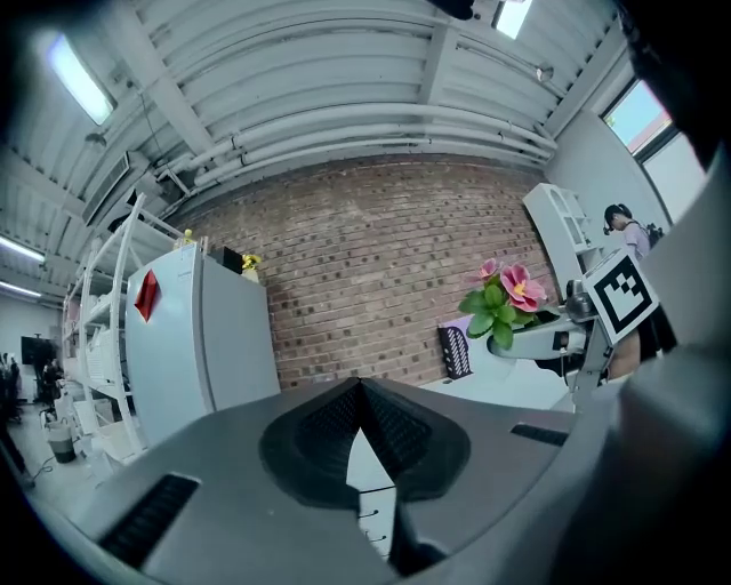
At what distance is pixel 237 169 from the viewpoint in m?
1.000

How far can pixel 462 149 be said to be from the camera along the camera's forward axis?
132.2 cm

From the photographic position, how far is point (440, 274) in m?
1.074

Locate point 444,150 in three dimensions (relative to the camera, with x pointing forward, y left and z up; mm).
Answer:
(1338, -805, 1417)

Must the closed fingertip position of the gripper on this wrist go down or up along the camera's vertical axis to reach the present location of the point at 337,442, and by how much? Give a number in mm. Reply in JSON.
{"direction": "down", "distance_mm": 33}

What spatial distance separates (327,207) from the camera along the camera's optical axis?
1163 millimetres

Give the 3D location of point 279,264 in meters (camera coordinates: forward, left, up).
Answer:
(1.066, 0.561, 0.182)

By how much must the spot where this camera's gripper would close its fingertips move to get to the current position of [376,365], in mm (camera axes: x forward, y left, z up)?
(842, -63, -371)

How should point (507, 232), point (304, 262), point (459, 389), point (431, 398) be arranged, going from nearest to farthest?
point (431, 398) < point (459, 389) < point (304, 262) < point (507, 232)

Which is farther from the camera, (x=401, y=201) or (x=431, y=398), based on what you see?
(x=401, y=201)

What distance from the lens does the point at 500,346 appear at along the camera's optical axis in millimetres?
146

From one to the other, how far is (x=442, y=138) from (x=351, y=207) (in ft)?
3.726

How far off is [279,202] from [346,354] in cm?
121.2

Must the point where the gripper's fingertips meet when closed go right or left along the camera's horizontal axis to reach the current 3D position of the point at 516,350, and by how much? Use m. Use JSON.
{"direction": "right", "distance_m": 0.150}

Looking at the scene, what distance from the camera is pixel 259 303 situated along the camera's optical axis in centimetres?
85.0

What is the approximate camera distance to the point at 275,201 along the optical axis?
117.3 centimetres

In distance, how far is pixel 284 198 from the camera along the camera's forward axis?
1.180 metres

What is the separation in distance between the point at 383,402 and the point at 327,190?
56.28 inches

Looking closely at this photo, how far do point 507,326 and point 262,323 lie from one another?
984 millimetres

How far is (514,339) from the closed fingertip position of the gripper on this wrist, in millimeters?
150

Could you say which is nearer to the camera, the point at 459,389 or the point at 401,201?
the point at 459,389

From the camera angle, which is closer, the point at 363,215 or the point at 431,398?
the point at 431,398

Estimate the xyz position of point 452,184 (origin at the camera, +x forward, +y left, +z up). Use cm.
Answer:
(125.5, -76.9, 93.3)

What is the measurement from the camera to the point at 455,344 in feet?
2.940

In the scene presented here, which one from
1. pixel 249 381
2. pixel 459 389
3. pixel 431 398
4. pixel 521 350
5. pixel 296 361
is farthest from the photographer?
pixel 296 361

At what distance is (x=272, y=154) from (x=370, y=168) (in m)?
0.790

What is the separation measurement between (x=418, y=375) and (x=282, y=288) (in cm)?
99.2
